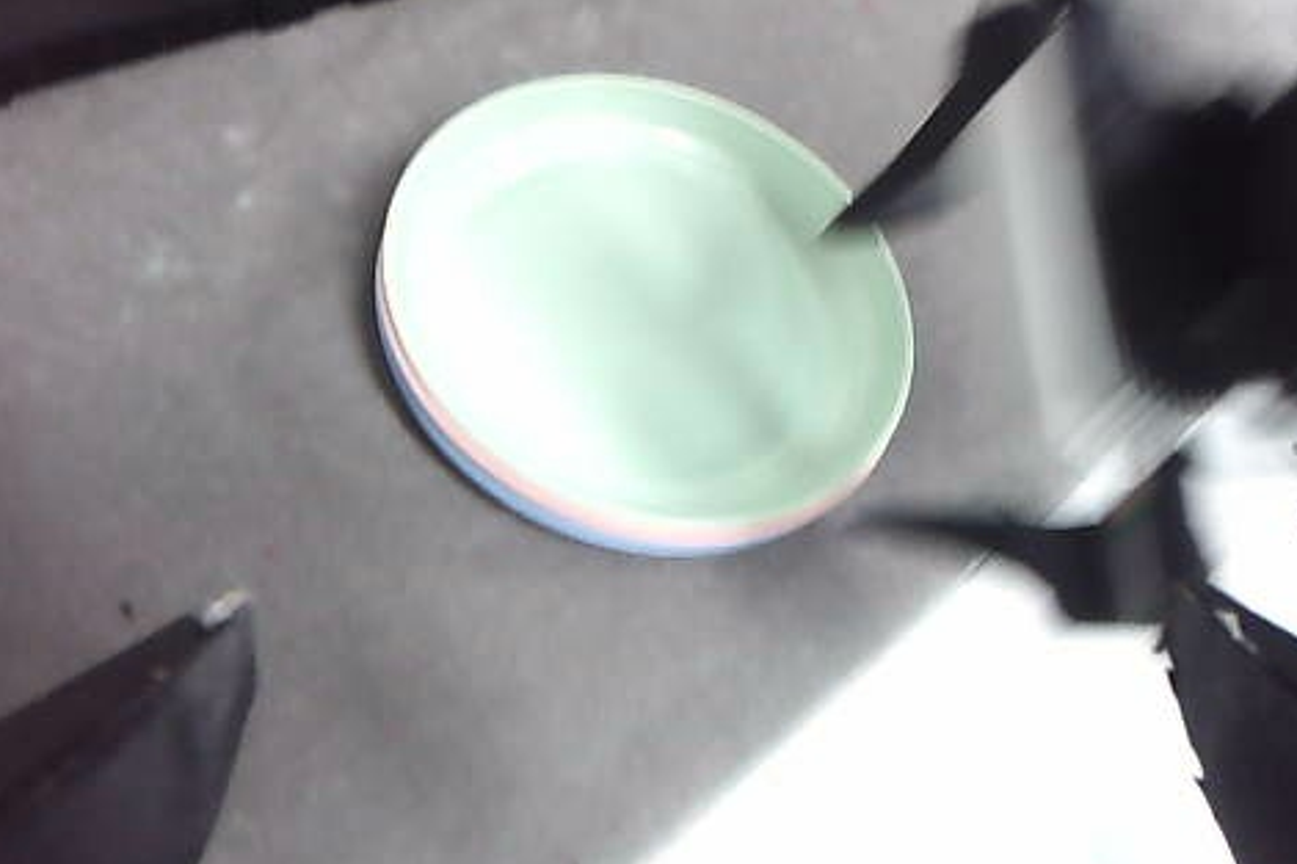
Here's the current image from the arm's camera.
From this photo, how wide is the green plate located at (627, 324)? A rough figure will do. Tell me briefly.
About 8 inches.

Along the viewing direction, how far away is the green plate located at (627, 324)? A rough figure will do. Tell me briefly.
The depth is 19 inches.

